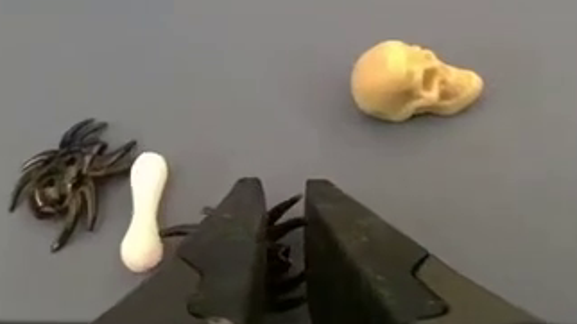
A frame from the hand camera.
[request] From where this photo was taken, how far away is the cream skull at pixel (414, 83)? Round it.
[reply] 12 cm from the camera.
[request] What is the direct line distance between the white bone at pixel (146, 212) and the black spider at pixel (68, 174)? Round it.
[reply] I'd say 2 cm.
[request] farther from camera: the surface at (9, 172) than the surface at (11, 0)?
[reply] no
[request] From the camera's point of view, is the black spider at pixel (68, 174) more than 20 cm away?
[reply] no
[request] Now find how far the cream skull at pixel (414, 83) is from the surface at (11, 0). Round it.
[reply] Roughly 13 cm in a straight line.
